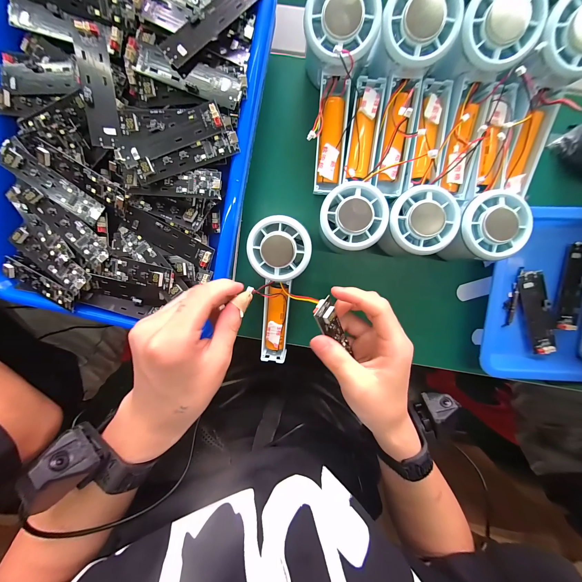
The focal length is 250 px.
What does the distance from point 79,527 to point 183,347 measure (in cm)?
21.3

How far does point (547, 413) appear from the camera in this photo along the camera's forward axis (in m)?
0.499

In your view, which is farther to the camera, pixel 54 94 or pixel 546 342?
pixel 546 342

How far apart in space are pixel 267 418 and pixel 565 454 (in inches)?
23.72

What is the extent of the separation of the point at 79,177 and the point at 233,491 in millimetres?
345

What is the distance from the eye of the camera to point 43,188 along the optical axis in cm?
23.4

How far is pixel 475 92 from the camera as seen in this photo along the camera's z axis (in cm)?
21.7

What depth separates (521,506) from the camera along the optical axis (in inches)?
30.48

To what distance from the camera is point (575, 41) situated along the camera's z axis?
0.183 metres

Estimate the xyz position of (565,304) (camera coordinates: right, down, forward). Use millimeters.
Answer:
(297, 15, 269)

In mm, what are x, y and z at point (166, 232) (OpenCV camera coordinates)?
(-120, -57, 240)

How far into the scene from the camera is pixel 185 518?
0.237m

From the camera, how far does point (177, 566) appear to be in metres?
0.199

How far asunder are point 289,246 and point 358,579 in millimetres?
278

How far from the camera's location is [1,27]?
0.219 metres

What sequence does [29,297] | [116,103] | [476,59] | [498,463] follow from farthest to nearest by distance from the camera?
[498,463] → [29,297] → [116,103] → [476,59]

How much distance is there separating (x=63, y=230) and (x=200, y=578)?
0.321m

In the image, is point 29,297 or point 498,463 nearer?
point 29,297

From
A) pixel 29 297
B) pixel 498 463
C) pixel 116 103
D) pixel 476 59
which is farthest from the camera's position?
pixel 498 463

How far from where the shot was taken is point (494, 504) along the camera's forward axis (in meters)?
0.826

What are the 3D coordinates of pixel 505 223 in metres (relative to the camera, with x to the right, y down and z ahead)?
(0.182, -0.057, 0.211)

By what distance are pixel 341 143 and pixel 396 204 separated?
78mm

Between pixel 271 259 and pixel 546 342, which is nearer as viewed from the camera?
pixel 271 259
